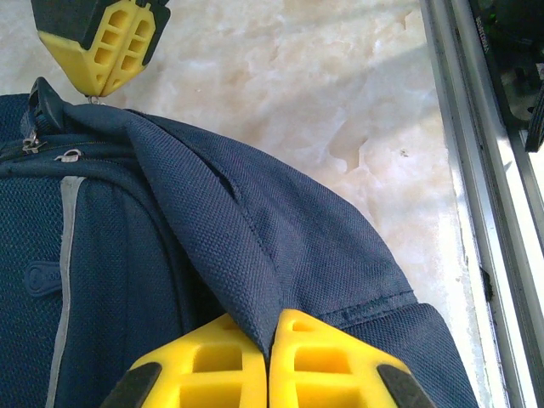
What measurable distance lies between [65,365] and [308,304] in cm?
9.8

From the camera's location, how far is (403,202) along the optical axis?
0.774 ft

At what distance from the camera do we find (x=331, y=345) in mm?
71

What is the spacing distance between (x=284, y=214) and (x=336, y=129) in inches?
6.18

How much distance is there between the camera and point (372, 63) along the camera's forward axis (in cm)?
29.6

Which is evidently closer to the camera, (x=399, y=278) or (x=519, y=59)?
(x=399, y=278)

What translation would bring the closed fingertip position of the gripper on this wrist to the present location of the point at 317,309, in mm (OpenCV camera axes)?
(17, 2, 23)

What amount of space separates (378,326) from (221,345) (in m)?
0.07

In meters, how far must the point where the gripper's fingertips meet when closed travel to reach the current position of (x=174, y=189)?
0.05

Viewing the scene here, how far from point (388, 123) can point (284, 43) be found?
0.443 feet

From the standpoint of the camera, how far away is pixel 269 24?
13.37 inches

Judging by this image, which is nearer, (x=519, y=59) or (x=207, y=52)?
(x=519, y=59)

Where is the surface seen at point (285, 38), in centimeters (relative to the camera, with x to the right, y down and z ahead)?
(1.8, -16.5, 32.7)

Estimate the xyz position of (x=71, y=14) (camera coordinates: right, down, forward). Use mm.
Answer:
(-103, -101, 175)

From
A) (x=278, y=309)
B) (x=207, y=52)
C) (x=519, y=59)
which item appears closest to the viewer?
(x=278, y=309)

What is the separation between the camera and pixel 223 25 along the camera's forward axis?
35.0 centimetres

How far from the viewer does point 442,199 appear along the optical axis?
9.16 inches

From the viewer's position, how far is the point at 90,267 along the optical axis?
5.40 inches

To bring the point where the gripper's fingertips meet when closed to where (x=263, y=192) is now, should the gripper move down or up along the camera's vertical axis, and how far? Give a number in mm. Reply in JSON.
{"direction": "up", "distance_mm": 40}

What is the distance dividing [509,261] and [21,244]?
27.3 cm

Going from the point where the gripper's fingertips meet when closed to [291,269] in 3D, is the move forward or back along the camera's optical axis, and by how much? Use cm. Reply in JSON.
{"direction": "forward", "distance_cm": 3.0}

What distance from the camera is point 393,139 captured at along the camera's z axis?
259 mm

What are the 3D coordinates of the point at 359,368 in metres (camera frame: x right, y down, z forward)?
(0.018, 0.031, 0.063)

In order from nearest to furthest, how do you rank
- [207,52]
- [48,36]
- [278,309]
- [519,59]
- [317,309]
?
1. [278,309]
2. [317,309]
3. [48,36]
4. [519,59]
5. [207,52]

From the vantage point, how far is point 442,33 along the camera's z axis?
304 mm

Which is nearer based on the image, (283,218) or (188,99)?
(283,218)

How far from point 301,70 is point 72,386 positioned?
283mm
